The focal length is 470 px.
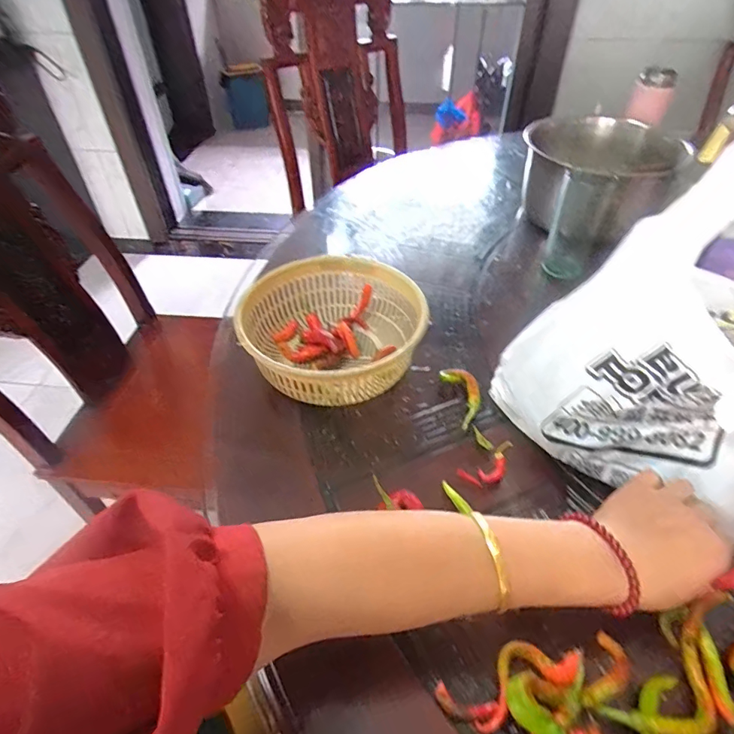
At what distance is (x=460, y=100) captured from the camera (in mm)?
2183

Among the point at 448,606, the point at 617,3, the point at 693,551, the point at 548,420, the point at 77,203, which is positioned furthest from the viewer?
the point at 617,3

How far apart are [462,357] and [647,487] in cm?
24.8

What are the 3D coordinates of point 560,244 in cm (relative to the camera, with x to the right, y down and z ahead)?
(27.1, -17.2, 66.3)

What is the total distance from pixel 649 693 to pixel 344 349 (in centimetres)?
38.6

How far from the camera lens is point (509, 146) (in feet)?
3.300

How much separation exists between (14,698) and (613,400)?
1.306ft

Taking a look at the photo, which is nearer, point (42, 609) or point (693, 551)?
point (42, 609)

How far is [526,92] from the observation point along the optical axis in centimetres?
179.0

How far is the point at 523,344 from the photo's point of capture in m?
0.443

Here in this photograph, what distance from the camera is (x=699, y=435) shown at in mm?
373

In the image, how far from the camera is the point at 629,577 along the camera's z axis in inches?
11.09

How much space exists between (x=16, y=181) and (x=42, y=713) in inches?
36.20

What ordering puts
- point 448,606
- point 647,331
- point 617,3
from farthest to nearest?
point 617,3 > point 647,331 > point 448,606

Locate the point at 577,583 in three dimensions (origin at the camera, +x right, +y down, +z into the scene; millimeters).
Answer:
(122, 126, 274)

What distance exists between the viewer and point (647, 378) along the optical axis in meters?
0.357

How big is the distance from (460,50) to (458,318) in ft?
6.471

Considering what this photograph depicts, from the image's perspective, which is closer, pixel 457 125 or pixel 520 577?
pixel 520 577

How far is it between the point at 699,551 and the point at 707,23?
202.2 cm

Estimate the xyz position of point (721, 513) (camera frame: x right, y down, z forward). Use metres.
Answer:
(0.271, 0.112, 0.362)

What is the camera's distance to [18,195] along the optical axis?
0.818m

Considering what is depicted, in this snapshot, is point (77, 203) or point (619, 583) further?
point (77, 203)

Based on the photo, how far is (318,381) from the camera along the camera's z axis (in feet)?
1.455
